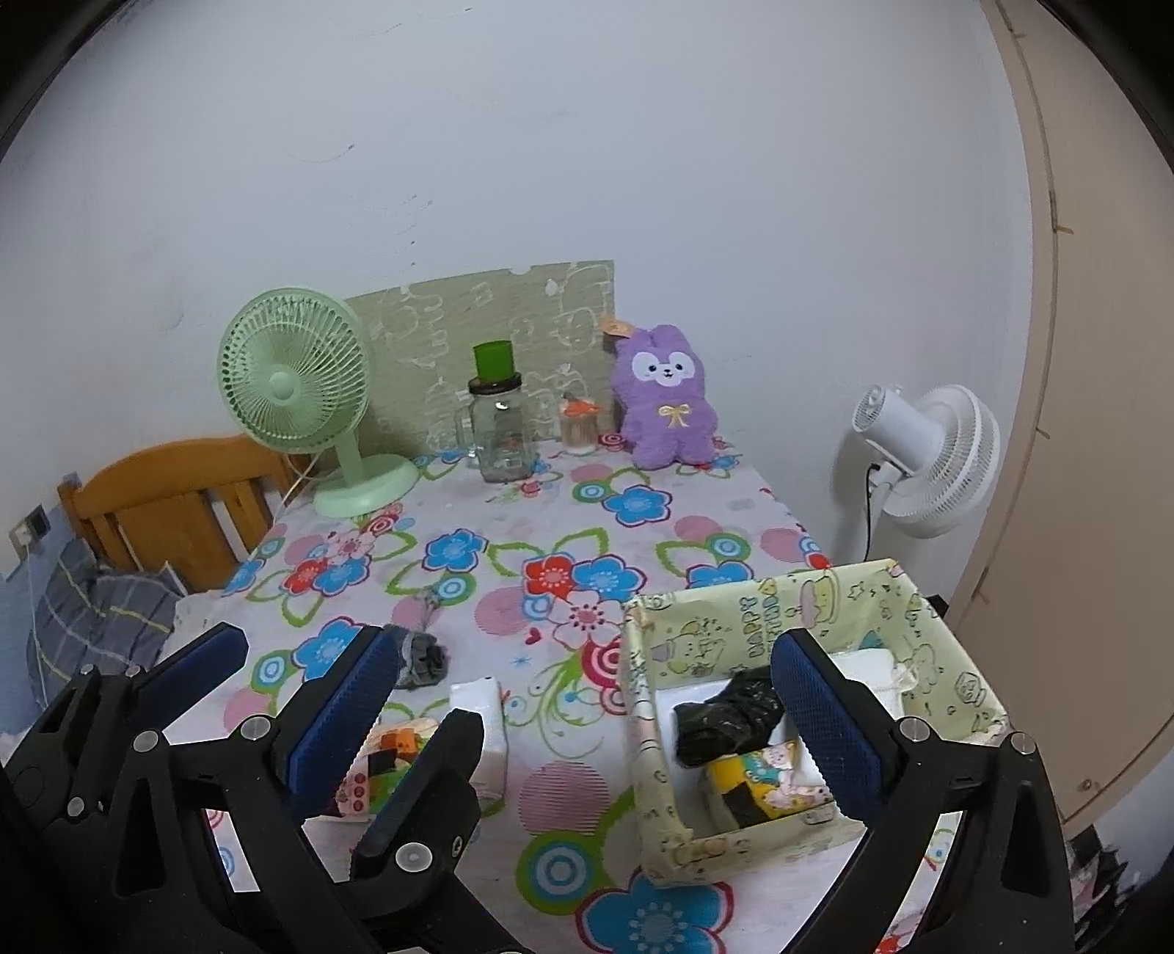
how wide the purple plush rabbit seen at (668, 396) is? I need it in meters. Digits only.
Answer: 0.134
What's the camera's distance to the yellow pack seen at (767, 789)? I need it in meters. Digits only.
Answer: 0.201
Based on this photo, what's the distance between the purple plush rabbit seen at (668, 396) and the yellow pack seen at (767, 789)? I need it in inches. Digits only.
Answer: 19.8
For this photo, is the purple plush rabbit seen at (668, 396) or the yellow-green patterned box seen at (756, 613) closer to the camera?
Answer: yellow-green patterned box
